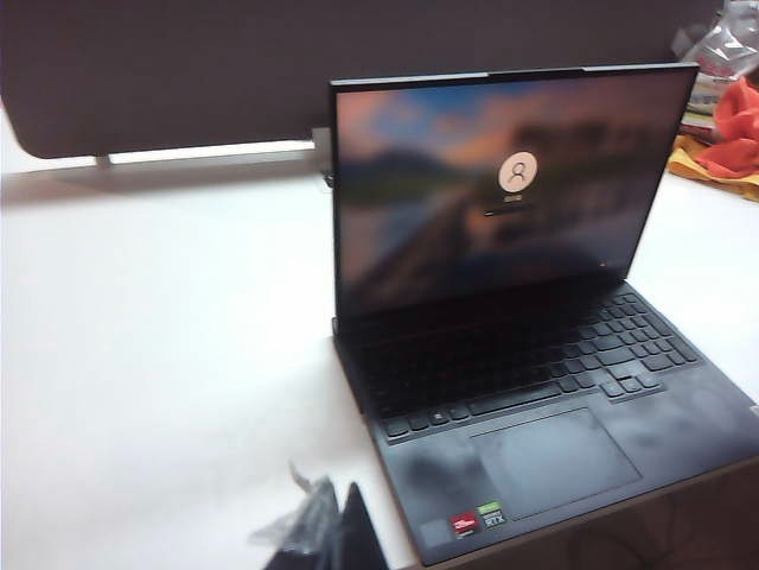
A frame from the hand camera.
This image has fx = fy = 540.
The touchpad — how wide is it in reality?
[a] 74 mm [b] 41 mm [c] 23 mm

a

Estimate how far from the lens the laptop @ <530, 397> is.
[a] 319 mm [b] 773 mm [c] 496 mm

c

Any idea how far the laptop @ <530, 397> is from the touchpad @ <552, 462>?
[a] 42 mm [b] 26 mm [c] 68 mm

c

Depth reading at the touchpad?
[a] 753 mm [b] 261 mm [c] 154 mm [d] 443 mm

d

